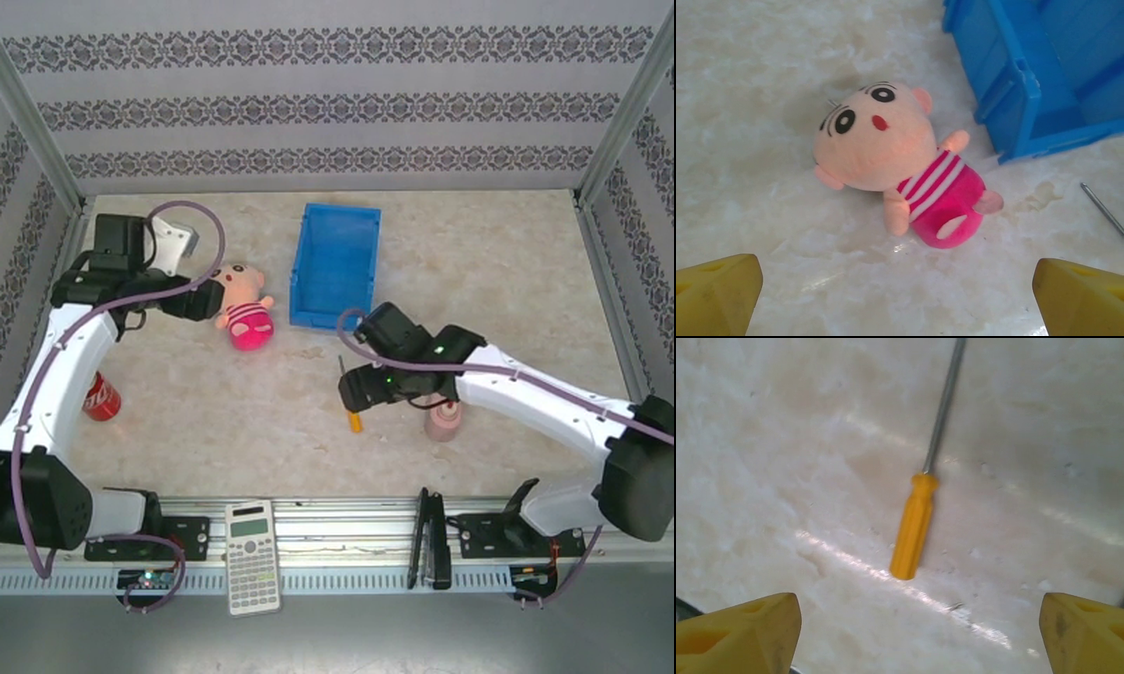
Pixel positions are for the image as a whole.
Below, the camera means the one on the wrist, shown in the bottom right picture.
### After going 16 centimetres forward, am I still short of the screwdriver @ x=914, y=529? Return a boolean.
false

